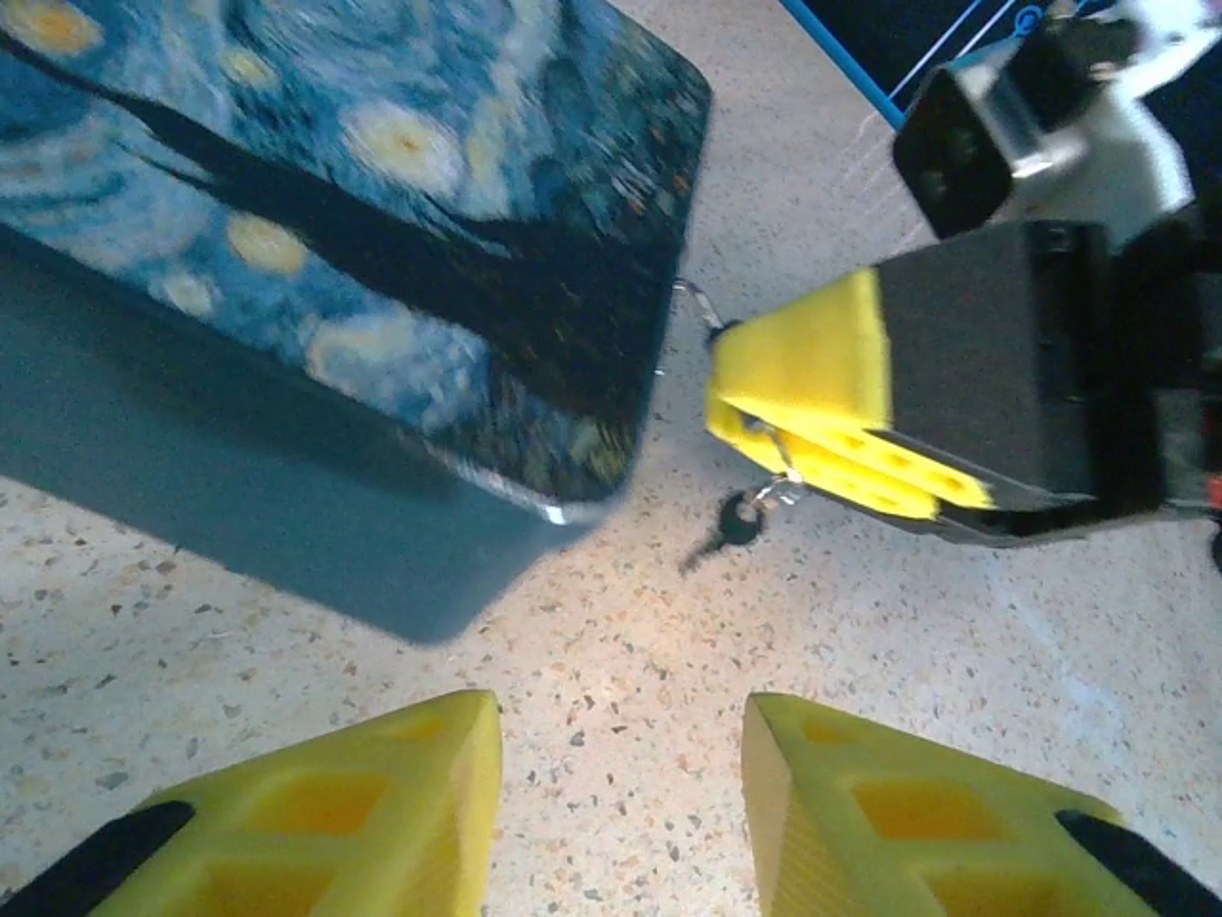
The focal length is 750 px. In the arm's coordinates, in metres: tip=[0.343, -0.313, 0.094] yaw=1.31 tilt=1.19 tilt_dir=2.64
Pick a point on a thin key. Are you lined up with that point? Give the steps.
Thin key: pixel (739, 520)
Where the gripper would land if it went straight down: (420, 838)
Error right in the picture ~ 0.089 m
Error up in the picture ~ 0.104 m
Picture right, in the arm's axes = (cos(yaw), sin(yaw)) = (cos(1.31), sin(1.31)) = (0.258, 0.966)
Picture up, in the arm's axes = (-sin(yaw), cos(yaw)) = (-0.966, 0.258)
Move = error right * picture right + error up * picture up = 0.089 * (0.258, 0.966) + 0.104 * (-0.966, 0.258) = (-0.078, 0.113) m
New position = tip + move = (0.343, -0.313) + (-0.078, 0.113) = (0.265, -0.200) m
Distance to move = sqrt((-0.078)**2 + 0.113**2) = 0.137 m
Lined up (within 0.02 m)? 0.137 >= 0.02, so no
